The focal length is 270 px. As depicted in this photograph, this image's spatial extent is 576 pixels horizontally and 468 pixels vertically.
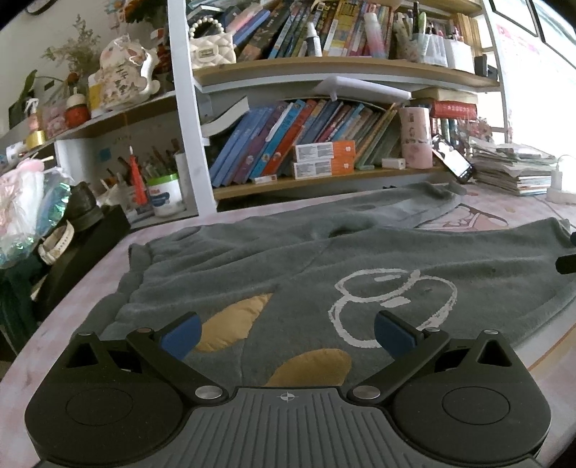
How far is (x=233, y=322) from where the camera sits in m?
0.196

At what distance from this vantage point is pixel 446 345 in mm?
78

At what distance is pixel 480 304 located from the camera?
181mm

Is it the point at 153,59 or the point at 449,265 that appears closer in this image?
the point at 449,265

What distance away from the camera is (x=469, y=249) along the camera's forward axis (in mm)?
263

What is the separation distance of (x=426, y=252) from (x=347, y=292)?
4.59 inches

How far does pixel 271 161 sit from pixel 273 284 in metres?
0.456

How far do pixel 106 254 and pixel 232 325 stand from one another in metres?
0.389

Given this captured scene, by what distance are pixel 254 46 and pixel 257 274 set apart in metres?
0.566

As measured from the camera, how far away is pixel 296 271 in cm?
26.2

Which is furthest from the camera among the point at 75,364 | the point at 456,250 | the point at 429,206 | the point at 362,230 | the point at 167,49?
the point at 167,49

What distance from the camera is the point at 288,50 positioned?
530 millimetres

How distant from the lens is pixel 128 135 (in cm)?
71.3

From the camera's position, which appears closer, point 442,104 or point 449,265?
point 449,265

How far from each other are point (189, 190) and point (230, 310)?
18.99 inches

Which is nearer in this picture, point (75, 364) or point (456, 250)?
point (75, 364)

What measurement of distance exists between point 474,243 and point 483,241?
17 millimetres

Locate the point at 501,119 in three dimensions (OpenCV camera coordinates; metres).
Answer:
(0.696, -0.426, 0.598)

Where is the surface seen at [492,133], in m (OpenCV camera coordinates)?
(0.683, -0.390, 0.648)

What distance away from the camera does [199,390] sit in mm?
59

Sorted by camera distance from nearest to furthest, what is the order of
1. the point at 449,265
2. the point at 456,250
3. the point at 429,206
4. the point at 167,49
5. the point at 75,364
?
the point at 75,364 → the point at 449,265 → the point at 456,250 → the point at 429,206 → the point at 167,49

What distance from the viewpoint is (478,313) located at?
0.173 m

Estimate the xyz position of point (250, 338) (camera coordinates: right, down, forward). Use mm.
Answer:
(-27, 63, 182)
